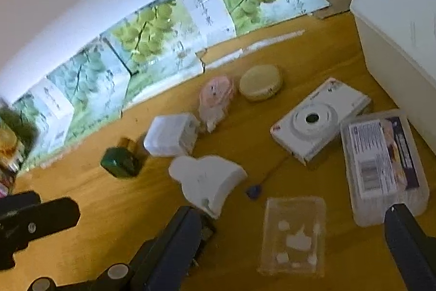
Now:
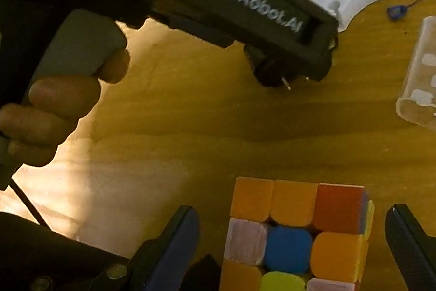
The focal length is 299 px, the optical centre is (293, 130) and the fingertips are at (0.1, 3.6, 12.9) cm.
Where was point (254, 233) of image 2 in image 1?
out of view
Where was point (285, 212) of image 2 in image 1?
out of view
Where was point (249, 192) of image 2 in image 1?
out of view
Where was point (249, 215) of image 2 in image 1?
out of view
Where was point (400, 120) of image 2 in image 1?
[267, 277]
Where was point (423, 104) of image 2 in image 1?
[282, 261]
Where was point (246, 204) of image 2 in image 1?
out of view
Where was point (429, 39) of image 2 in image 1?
[277, 211]
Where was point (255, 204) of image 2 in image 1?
out of view
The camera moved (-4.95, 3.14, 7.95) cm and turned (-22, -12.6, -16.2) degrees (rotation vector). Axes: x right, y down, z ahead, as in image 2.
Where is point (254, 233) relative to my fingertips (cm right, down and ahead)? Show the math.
Match in image 1: out of view, so can't triangulate
Depth by eye ≈ 11.2 cm
Right of the camera ≈ -1.6 cm
Down from the camera ≈ 4.1 cm
Offset = (right, down, depth) - fingertips = (-1.6, 4.1, 11.2) - (0.1, 3.6, 12.9) = (-1.7, 0.5, -1.7) cm
Would the fingertips close on that exact spot? yes
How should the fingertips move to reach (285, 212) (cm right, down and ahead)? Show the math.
Match in image 1: out of view, so can't triangulate
Depth by eye ≈ 11.1 cm
Right of the camera = (x - centre x) · depth / focal length = (285 - 293) · 11.1 / 299 = -0.3 cm
Down from the camera = (y - centre y) · depth / focal length = (212 - 130) · 11.1 / 299 = 3.0 cm
Offset = (right, down, depth) - fingertips = (-0.3, 3.0, 11.1) - (0.1, 3.6, 12.9) = (-0.4, -0.6, -1.8) cm
Would the fingertips close on that exact spot? yes
